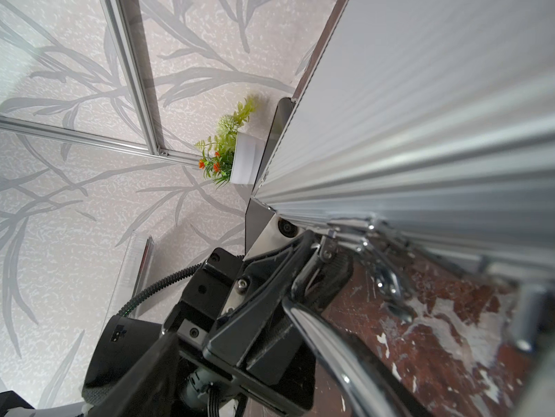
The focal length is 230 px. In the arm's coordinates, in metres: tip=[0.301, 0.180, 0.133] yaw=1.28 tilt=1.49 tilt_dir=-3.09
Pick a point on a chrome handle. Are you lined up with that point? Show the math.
Chrome handle: pixel (320, 325)
Spot straight below the gripper: (506, 366)
Error right in the picture ≈ 0.015 m (as if seen from straight overhead; perspective puts the point's pixel left of the landing spot)
Error up in the picture ≈ 0.003 m
Picture right, in the arm's axes = (cos(yaw), sin(yaw)) = (cos(1.28), sin(1.28)) = (0.287, 0.958)
Picture up, in the arm's axes = (-sin(yaw), cos(yaw)) = (-0.958, 0.287)
Move = error right * picture right + error up * picture up = 0.015 * (0.287, 0.958) + 0.003 * (-0.958, 0.287) = (0.001, 0.015) m
Target = tip + move = (0.301, 0.180) + (0.001, 0.015) = (0.302, 0.195) m
Distance to move = sqrt(0.001^2 + 0.015^2) = 0.015 m
Lined up (within 0.02 m)? 0.015 < 0.02, so yes
